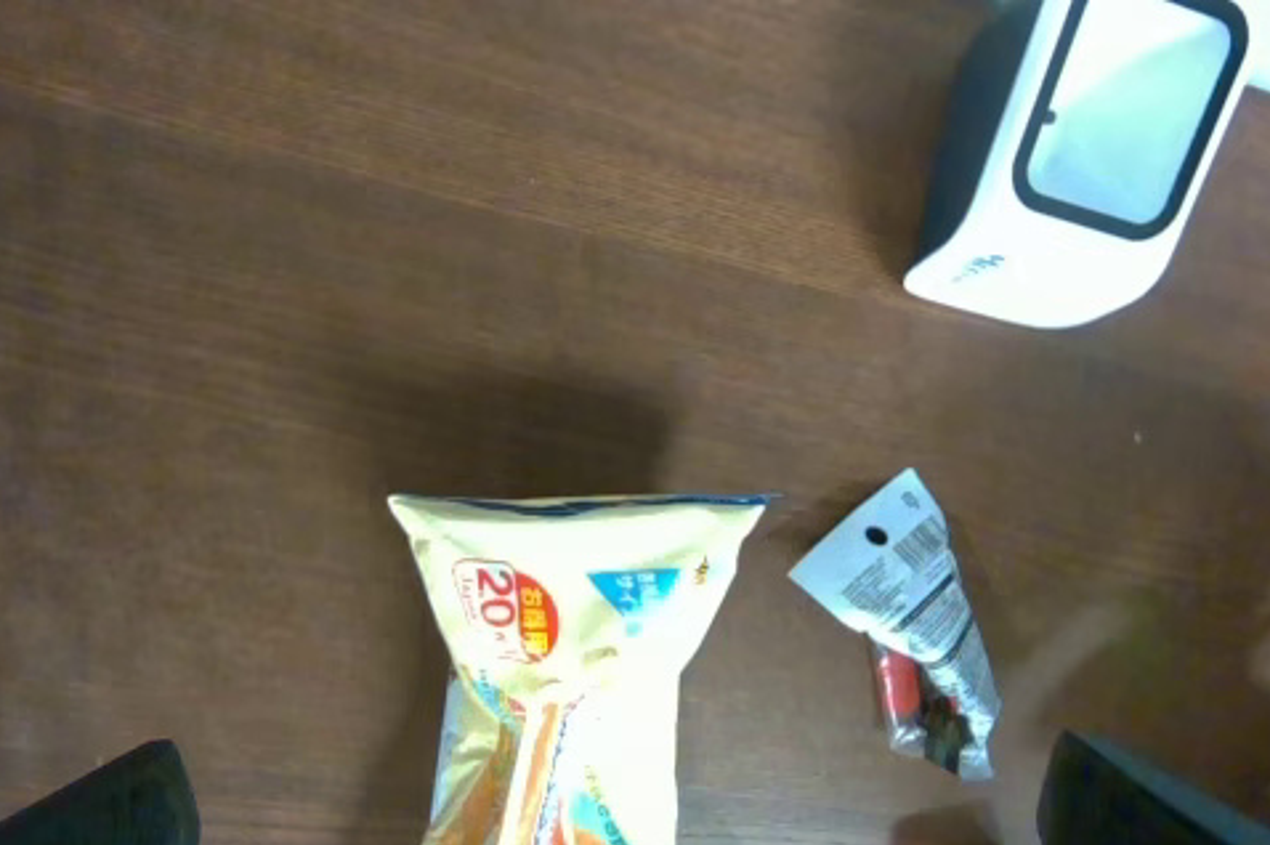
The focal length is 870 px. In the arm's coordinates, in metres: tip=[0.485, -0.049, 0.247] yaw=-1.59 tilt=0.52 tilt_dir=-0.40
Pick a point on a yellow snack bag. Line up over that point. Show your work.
Yellow snack bag: pixel (577, 583)
Going straight down, the gripper lands at: (501, 599)
Offset right in the picture ~ 0.025 m
Offset up in the picture ~ 0.003 m
Picture right, in the arm's axes = (cos(yaw), sin(yaw)) = (cos(-1.59), sin(-1.59)) = (-0.019, -1.000)
Picture up, in the arm's axes = (-sin(yaw), cos(yaw)) = (1.000, -0.019)
Move = offset right * picture right + offset up * picture up = 0.025 * (-0.019, -1.000) + 0.003 * (1.000, -0.019) = (0.003, -0.025) m
Target = tip + move = (0.485, -0.049) + (0.003, -0.025) = (0.488, -0.074) m
Length of the move = sqrt(0.003**2 + (-0.025)**2) = 0.025 m
Lined up already (within 0.02 m)? 0.025 >= 0.02, so no
